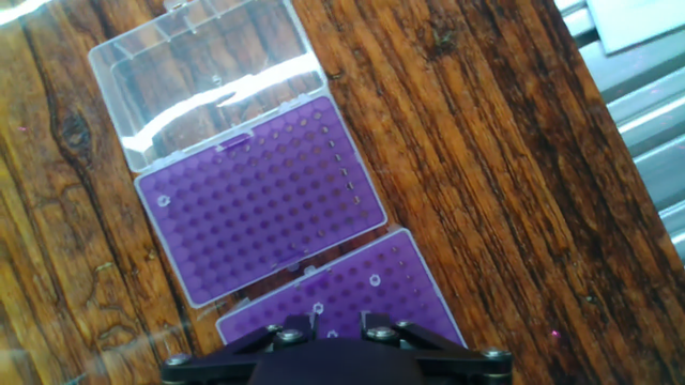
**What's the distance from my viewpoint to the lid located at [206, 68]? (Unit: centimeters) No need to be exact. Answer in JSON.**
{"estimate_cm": 32}

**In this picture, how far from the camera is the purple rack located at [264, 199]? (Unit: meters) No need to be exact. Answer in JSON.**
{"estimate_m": 0.27}

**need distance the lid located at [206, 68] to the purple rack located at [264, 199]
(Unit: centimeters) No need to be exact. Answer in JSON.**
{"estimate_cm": 11}

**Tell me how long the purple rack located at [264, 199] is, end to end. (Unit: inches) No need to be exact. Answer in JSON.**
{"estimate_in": 5}

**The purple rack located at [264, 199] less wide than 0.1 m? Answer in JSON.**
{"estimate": true}

